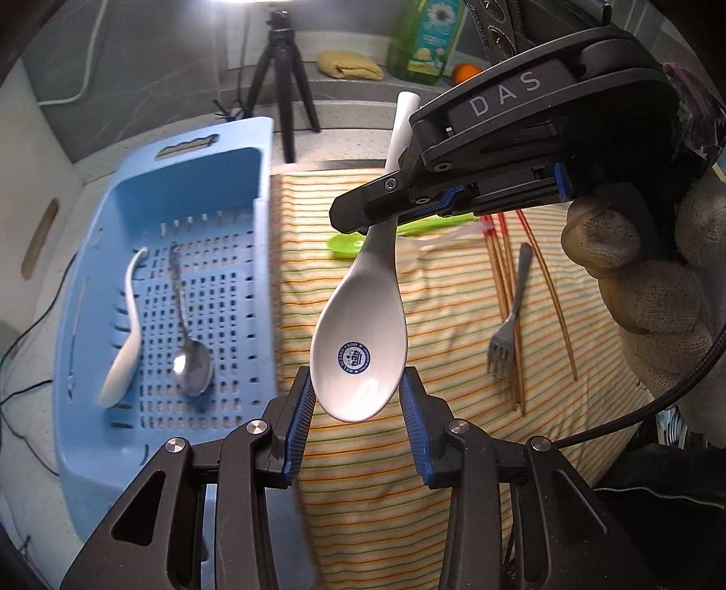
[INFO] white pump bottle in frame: no
[INFO] blue basket position in the image: 254,150
[INFO] the metal spoon near 190,358 distance from the point at 433,330 (mm): 192
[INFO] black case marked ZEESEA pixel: not in the image
[INFO] true distance the point at 189,267 to the metal fork near 507,327 (mm): 298
[INFO] distance camera to the striped cloth near 363,499 (mm): 150
